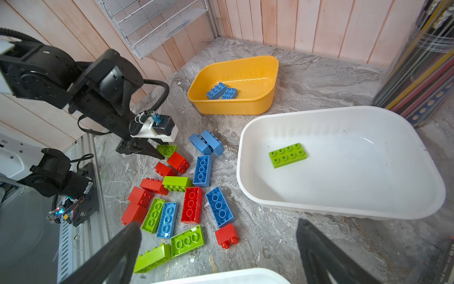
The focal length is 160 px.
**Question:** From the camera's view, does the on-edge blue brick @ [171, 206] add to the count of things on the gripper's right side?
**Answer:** no

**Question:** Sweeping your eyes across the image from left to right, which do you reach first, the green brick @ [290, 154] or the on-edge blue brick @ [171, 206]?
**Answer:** the on-edge blue brick

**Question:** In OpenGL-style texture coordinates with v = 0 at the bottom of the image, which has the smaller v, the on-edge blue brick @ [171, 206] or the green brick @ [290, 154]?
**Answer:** the on-edge blue brick

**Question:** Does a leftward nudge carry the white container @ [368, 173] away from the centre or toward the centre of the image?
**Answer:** toward the centre

